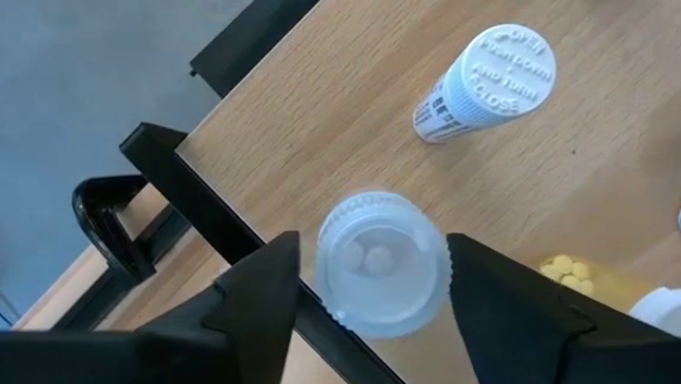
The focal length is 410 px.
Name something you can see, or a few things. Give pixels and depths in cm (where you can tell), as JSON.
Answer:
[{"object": "clear bottle", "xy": [376, 260]}, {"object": "white-capped tube", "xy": [489, 80], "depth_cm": 7.6}]

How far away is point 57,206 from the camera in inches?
46.22

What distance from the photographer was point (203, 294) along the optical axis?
71mm

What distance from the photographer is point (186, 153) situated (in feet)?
0.50

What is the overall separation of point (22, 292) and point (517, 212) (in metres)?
1.47

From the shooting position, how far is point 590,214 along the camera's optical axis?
0.15 metres

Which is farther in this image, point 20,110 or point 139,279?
point 20,110

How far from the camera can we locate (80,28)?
3.750 feet

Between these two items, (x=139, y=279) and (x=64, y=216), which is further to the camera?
(x=64, y=216)

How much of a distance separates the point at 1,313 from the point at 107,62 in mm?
794

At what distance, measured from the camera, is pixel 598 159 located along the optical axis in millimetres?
146

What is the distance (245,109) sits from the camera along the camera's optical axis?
150 millimetres

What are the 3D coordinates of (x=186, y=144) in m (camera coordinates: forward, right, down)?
(0.152, -0.057, -0.018)

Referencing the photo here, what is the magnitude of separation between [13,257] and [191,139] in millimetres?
1386

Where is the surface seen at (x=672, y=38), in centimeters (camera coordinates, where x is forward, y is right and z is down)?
(14.3, 11.9, -5.5)

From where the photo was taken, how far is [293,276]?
0.303 ft

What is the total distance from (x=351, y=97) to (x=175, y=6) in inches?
46.63

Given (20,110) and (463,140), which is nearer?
(463,140)
